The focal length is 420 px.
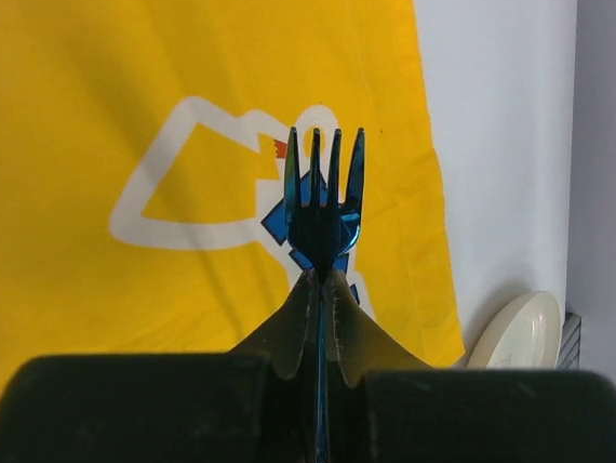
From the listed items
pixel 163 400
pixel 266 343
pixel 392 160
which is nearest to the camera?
pixel 163 400

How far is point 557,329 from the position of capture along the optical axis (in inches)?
17.95

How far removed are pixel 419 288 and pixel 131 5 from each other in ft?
0.792

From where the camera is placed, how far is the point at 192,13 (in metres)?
0.156

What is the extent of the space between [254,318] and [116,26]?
135 mm

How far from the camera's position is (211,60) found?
0.539 ft

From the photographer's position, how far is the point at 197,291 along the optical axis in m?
0.183

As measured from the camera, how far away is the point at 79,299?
0.503 ft

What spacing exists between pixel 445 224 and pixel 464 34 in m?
0.129

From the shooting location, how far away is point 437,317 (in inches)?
12.85

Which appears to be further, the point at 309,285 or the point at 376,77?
the point at 376,77

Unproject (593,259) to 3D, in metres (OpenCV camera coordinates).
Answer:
(0.372, 0.036, 0.535)

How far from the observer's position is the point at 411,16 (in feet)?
0.758

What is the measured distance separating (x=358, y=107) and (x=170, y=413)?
20.9 cm

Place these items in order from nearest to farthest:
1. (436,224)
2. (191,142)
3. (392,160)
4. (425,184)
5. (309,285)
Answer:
1. (309,285)
2. (191,142)
3. (392,160)
4. (425,184)
5. (436,224)

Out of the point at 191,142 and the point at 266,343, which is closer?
the point at 266,343

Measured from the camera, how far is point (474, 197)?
1.070 ft

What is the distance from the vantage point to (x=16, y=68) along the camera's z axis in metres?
0.127

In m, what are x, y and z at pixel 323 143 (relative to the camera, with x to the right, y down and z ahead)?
(0.008, -0.044, 0.212)

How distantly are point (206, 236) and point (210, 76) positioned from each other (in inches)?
2.55

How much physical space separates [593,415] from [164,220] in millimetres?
158

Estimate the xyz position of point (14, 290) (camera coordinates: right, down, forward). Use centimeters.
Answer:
(-9.6, 1.9, 14.0)

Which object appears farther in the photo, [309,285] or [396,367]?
[309,285]
